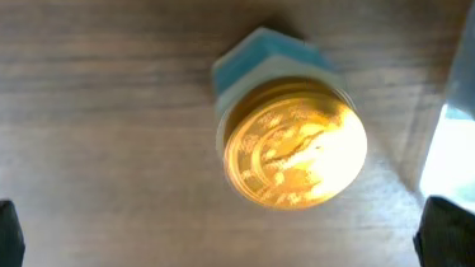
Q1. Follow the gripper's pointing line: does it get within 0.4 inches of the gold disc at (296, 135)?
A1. No

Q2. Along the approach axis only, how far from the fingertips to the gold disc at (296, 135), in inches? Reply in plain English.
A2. 0.8 inches in the pointing direction.

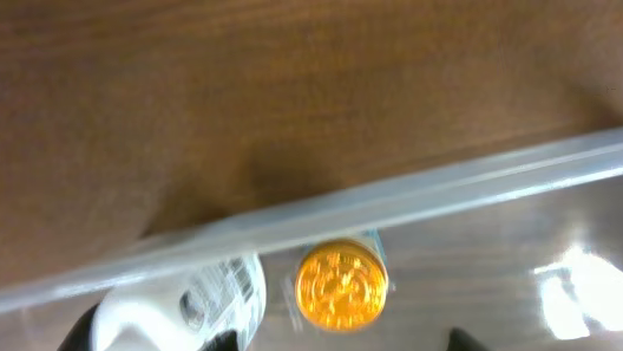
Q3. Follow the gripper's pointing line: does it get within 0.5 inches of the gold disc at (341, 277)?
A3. No

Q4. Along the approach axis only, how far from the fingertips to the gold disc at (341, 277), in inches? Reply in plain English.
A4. 2.6 inches in the pointing direction.

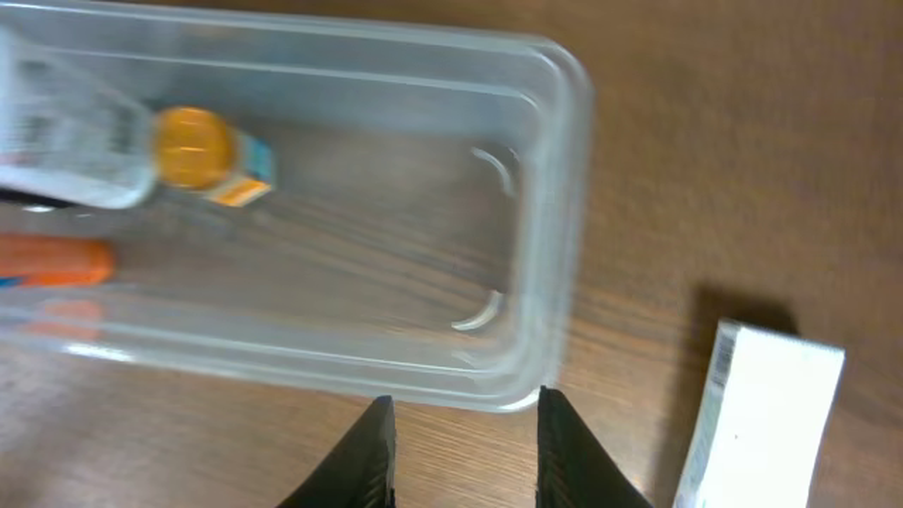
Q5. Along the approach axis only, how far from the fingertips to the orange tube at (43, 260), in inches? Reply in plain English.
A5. 5.3 inches in the pointing direction.

